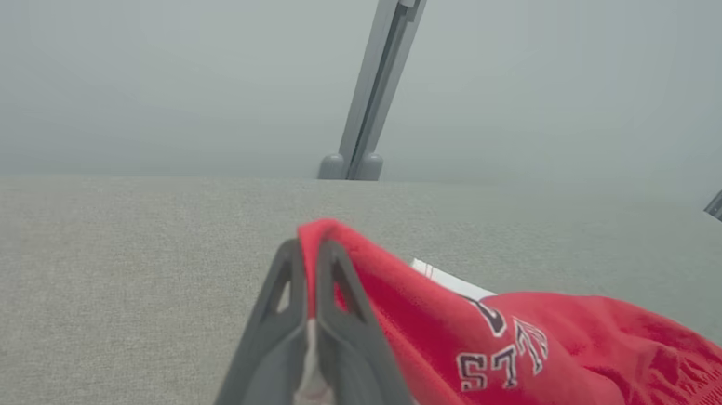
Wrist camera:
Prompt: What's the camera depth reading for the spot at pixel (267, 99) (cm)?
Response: 68.4 centimeters

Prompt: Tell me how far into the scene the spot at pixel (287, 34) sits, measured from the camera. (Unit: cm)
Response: 63.7 centimeters

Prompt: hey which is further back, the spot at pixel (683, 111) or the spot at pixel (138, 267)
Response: the spot at pixel (683, 111)

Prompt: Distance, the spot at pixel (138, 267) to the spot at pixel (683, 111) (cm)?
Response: 105.5 centimeters

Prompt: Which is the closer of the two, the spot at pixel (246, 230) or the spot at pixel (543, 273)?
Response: the spot at pixel (246, 230)

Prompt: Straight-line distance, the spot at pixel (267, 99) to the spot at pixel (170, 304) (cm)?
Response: 45.0 centimeters

